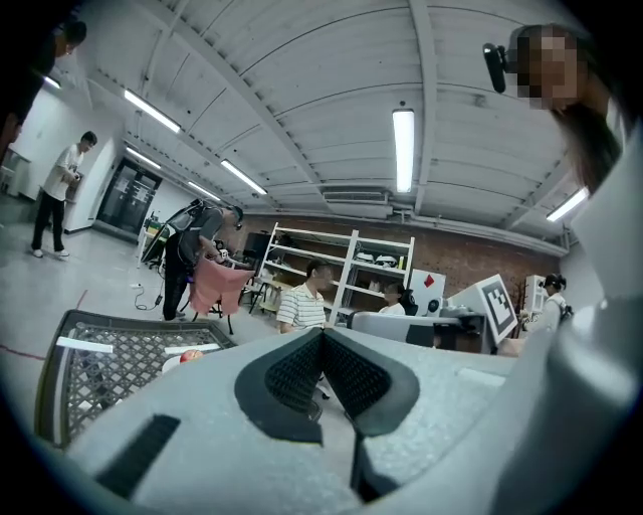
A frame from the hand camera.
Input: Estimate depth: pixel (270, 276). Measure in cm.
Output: approximately 337.6 centimetres
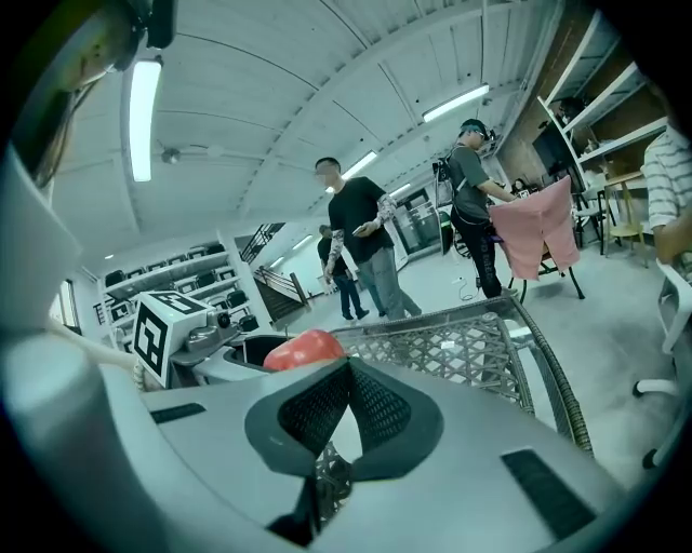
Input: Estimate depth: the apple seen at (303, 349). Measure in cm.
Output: approximately 12.5 centimetres
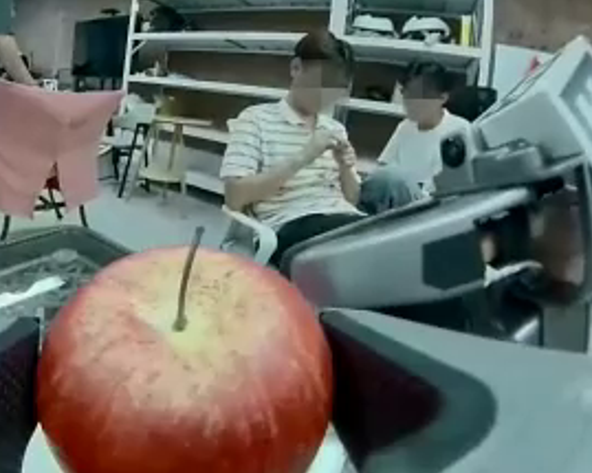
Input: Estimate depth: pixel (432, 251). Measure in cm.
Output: approximately 13.2 centimetres
